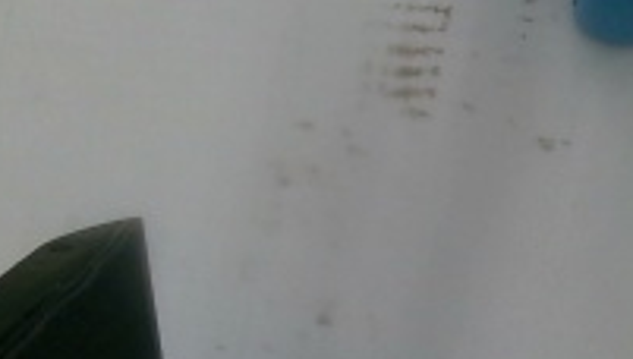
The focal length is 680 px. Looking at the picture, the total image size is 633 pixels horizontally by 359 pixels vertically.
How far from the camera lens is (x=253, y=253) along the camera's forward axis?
0.365 metres

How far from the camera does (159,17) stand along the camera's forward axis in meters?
0.398

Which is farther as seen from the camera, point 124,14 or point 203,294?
point 124,14

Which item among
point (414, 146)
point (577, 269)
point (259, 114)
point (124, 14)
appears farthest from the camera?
point (124, 14)

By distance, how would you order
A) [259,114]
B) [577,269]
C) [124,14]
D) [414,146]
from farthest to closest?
[124,14]
[259,114]
[414,146]
[577,269]

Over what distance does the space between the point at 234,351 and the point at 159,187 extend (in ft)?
0.323

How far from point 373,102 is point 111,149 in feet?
0.491

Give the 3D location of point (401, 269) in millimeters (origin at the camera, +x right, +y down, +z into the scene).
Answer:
(44, 46, 342)

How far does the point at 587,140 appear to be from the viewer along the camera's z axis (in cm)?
32.5

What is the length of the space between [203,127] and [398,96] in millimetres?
108

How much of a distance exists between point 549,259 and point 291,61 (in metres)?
0.170

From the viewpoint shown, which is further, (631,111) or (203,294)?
(203,294)

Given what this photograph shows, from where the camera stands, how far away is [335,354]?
0.346 meters

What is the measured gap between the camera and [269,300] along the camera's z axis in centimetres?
36.0

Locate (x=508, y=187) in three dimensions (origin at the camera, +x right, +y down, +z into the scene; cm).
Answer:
(9.6, 0.4, 33.3)

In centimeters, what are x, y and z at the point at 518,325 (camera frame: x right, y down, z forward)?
(9.9, 7.2, 32.3)

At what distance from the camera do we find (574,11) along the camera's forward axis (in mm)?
334

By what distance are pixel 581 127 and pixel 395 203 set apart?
3.94 inches

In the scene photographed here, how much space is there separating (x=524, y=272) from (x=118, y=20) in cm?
26.4

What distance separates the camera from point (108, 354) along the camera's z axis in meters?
0.082

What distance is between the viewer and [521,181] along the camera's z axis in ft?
1.088

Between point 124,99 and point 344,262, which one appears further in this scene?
point 124,99

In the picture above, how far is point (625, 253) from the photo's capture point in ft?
1.028
